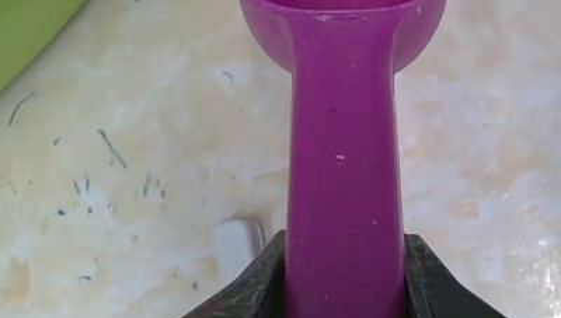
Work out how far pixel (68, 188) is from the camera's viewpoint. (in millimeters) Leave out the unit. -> 310
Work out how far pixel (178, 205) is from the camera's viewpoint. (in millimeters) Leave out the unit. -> 295
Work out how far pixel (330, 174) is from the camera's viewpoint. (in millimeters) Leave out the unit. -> 118
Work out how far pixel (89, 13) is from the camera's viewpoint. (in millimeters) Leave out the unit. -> 324
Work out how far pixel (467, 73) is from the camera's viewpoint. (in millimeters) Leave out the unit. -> 272
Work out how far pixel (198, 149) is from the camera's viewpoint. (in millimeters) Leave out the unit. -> 297
